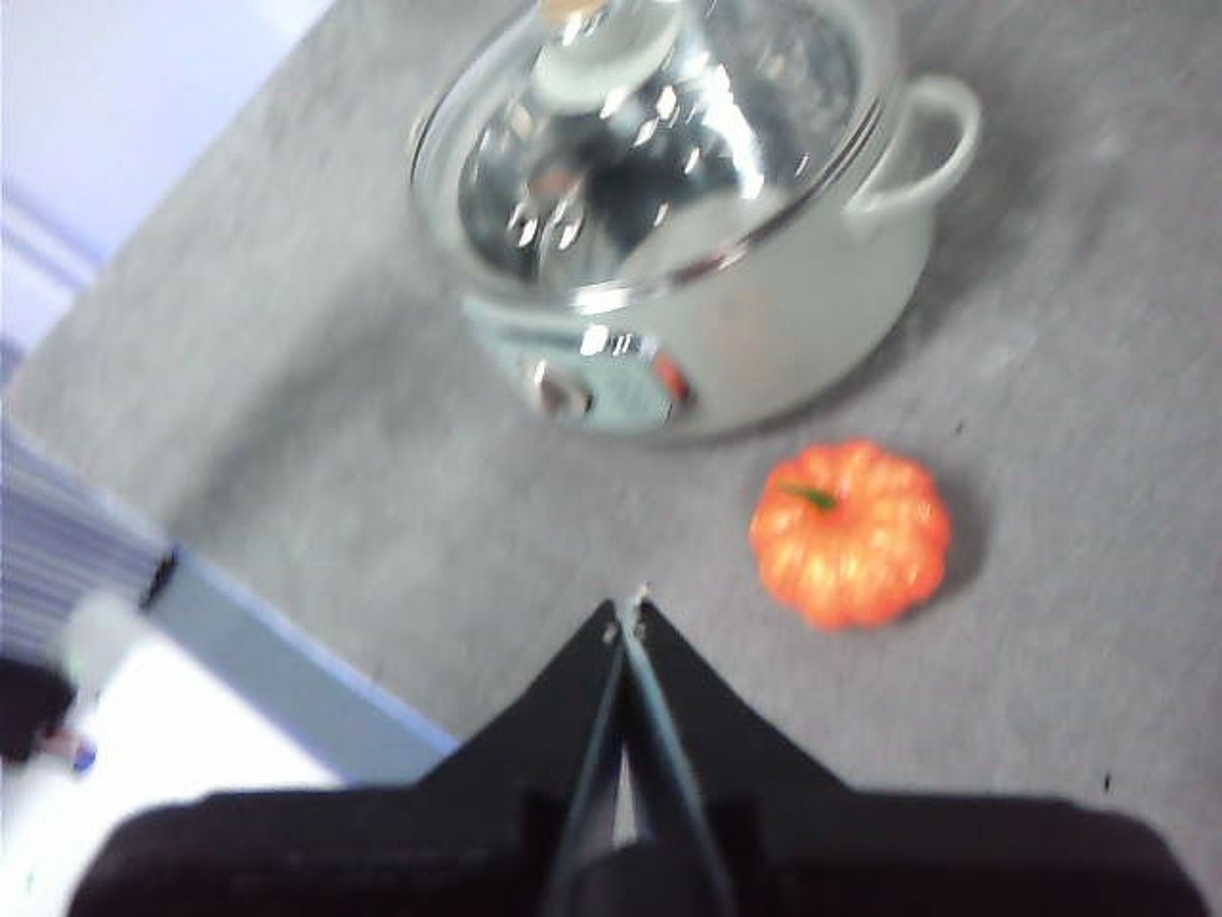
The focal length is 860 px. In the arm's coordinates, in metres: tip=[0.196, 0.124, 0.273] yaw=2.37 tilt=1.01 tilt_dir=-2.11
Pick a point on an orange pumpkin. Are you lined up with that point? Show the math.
Orange pumpkin: pixel (850, 526)
Where the gripper would land if lowered vertically: (841, 878)
Offset right in the picture: about 0.026 m
Offset up in the picture: about 0.122 m
Picture right, in the arm's axes = (cos(yaw), sin(yaw)) = (cos(2.37), sin(2.37)) = (-0.717, 0.697)
Picture up, in the arm's axes = (-sin(yaw), cos(yaw)) = (-0.697, -0.717)
Move = offset right * picture right + offset up * picture up = 0.026 * (-0.717, 0.697) + 0.122 * (-0.697, -0.717) = (-0.104, -0.069) m
Target = tip + move = (0.196, 0.124) + (-0.104, -0.069) = (0.092, 0.055) m
Length of the move = sqrt((-0.104)^2 + (-0.069)^2) = 0.125 m
Lined up (within 0.02 m)? 0.125 >= 0.02, so no
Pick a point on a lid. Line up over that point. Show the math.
Lid: pixel (617, 144)
Where the gripper would land if lowered vertically: (841, 878)
Offset right in the picture: about -0.072 m
Offset up in the picture: about 0.385 m
Picture right, in the arm's axes = (cos(yaw), sin(yaw)) = (cos(2.37), sin(2.37)) = (-0.717, 0.697)
Picture up, in the arm's axes = (-sin(yaw), cos(yaw)) = (-0.697, -0.717)
Move = offset right * picture right + offset up * picture up = -0.072 * (-0.717, 0.697) + 0.385 * (-0.697, -0.717) = (-0.217, -0.326) m
Target = tip + move = (0.196, 0.124) + (-0.217, -0.326) = (-0.021, -0.202) m
Length of the move = sqrt((-0.217)^2 + (-0.326)^2) = 0.392 m
Already lined up (within 0.02 m)? 0.392 >= 0.02, so no
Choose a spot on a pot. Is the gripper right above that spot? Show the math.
Pot: pixel (676, 195)
Where the gripper would land if lowered vertically: (841, 878)
Offset right in the picture: about -0.048 m
Offset up in the picture: about 0.382 m
Picture right, in the arm's axes = (cos(yaw), sin(yaw)) = (cos(2.37), sin(2.37)) = (-0.717, 0.697)
Picture up, in the arm's axes = (-sin(yaw), cos(yaw)) = (-0.697, -0.717)
Move = offset right * picture right + offset up * picture up = -0.048 * (-0.717, 0.697) + 0.382 * (-0.697, -0.717) = (-0.232, -0.307) m
Target = tip + move = (0.196, 0.124) + (-0.232, -0.307) = (-0.036, -0.183) m
Length of the move = sqrt((-0.232)^2 + (-0.307)^2) = 0.385 m
Lined up (within 0.02 m)? 0.385 >= 0.02, so no
